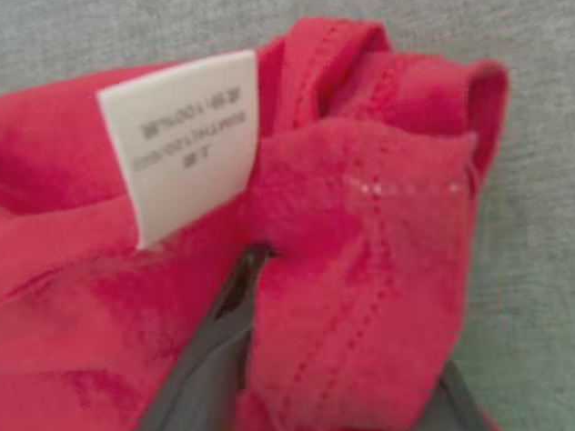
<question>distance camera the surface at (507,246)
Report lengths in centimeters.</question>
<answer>approximately 8.1 centimeters</answer>
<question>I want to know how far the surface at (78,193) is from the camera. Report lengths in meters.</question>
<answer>approximately 0.113 meters</answer>
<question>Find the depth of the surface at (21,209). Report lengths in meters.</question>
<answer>approximately 0.114 meters</answer>
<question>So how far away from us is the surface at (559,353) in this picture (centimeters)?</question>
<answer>approximately 7.8 centimeters</answer>
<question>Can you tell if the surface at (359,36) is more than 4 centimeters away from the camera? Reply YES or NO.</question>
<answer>YES</answer>
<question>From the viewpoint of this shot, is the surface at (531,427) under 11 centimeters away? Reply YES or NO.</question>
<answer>YES</answer>
